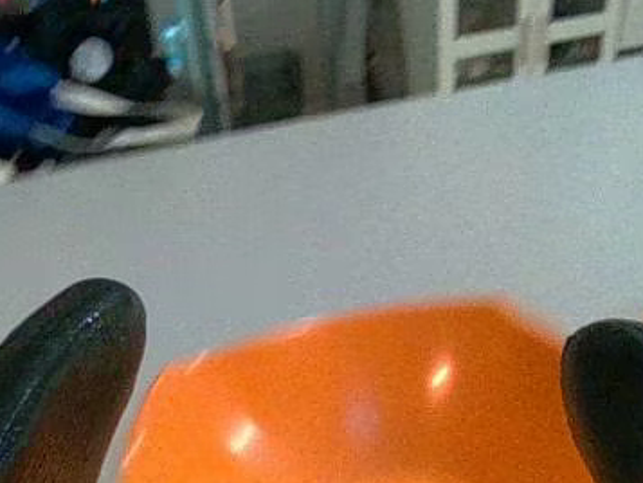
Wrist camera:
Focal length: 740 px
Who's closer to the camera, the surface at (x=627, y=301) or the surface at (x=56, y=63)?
The surface at (x=627, y=301)

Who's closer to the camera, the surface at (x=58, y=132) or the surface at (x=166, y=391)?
The surface at (x=166, y=391)

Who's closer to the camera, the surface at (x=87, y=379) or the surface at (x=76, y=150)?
The surface at (x=87, y=379)

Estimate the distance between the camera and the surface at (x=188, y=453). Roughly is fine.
249 mm

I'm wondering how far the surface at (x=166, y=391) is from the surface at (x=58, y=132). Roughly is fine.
616 mm

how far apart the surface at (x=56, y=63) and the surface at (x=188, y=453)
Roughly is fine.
781 mm

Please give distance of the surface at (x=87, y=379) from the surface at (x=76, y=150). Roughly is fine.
741 mm

